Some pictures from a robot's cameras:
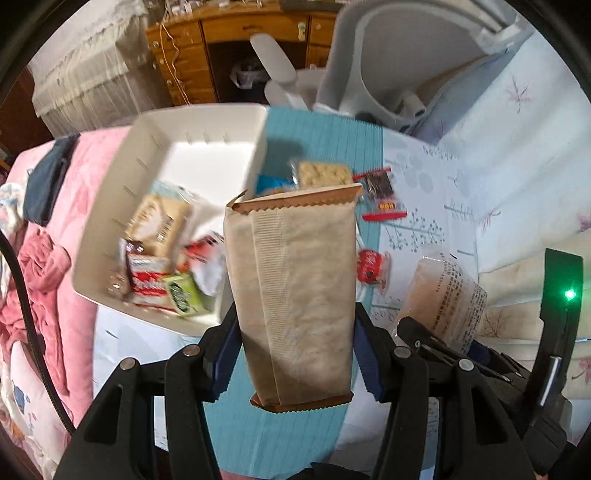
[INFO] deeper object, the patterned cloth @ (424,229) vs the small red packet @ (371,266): The patterned cloth.
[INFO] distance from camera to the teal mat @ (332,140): 372 millimeters.
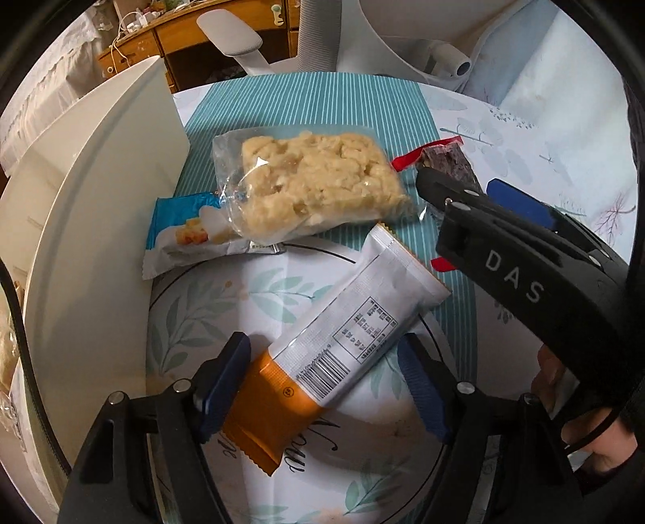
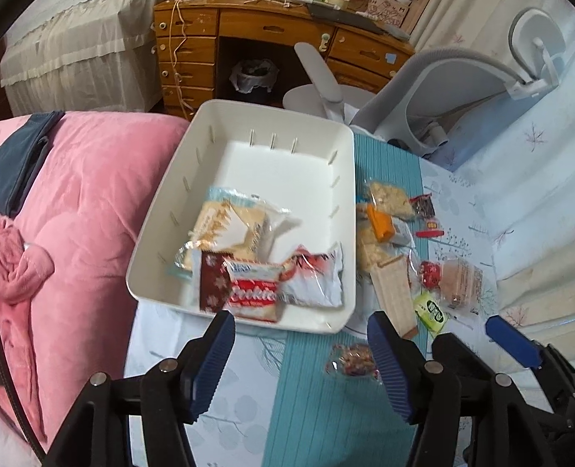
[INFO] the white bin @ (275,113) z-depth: 381 millimeters.
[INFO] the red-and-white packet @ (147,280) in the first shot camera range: 257 millimeters.
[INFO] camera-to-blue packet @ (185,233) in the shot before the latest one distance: 107 millimeters.
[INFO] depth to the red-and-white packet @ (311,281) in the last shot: 281 millimeters.
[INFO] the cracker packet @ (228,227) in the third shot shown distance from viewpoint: 329 millimeters.
